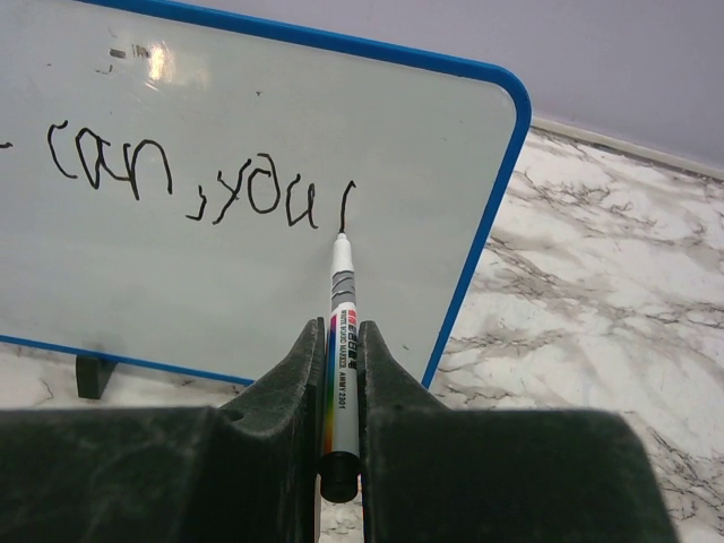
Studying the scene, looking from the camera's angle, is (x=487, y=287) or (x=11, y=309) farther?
(x=487, y=287)

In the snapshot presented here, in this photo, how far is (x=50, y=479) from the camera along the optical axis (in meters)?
0.032

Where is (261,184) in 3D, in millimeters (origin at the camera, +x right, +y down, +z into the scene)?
(-47, -41, 203)

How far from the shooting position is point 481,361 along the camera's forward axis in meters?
0.339

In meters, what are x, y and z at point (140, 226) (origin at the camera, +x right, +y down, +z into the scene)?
(-0.114, -0.024, 0.223)

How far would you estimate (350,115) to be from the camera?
0.181 m

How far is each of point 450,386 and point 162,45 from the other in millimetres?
269

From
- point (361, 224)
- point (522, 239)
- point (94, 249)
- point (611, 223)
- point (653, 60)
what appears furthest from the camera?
point (653, 60)

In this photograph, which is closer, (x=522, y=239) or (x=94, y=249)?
(x=94, y=249)

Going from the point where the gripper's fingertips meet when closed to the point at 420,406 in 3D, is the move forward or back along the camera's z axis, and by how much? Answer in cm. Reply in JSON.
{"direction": "back", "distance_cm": 6.8}

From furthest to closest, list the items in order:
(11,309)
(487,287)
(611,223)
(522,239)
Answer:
(611,223), (522,239), (487,287), (11,309)

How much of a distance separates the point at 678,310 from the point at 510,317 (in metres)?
0.165

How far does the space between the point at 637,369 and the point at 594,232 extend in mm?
149

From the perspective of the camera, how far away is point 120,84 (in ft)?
0.596

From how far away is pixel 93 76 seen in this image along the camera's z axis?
18.1 centimetres

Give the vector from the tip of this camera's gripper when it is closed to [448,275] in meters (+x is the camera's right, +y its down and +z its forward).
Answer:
(0.047, -0.019, 0.070)

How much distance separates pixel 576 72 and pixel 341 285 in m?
0.497

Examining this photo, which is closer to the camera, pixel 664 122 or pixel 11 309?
pixel 11 309

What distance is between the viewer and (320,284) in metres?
0.232

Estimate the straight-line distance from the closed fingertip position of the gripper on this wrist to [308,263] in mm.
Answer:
84

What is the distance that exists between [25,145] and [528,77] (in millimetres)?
520

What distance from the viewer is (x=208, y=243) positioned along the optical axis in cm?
22.5

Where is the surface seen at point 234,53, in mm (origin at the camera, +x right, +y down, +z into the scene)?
(-51, -86, 171)

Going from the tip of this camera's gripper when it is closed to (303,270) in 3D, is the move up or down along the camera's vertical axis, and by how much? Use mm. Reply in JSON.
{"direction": "up", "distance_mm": 21}

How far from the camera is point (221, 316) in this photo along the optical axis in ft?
0.833

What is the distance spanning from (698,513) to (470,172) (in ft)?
0.950

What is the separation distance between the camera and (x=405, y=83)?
0.172 metres
